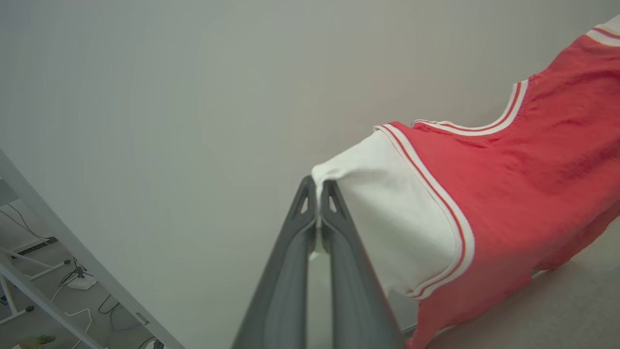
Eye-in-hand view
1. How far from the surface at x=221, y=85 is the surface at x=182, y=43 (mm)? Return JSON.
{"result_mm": 60}
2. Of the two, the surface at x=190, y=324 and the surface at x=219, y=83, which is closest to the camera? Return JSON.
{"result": "surface at x=219, y=83"}
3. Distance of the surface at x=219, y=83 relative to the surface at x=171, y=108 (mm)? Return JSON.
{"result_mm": 69}
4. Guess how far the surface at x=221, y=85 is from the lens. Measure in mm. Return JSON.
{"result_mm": 290}
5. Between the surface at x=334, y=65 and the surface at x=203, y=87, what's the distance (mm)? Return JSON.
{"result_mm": 167}
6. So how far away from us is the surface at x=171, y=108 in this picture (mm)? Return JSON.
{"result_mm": 290}
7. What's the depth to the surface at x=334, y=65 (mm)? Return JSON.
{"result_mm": 303}
